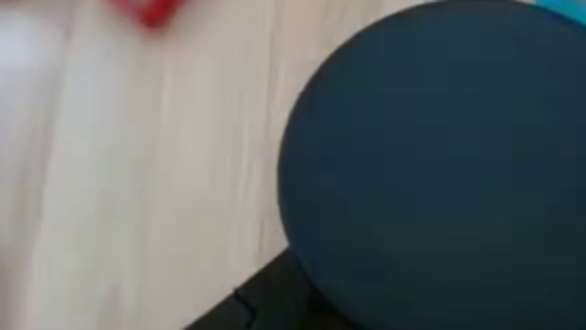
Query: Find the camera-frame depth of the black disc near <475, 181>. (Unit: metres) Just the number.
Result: 0.072
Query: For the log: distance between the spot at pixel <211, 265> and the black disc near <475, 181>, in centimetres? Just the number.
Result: 19.3
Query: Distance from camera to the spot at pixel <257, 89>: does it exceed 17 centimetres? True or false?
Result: true
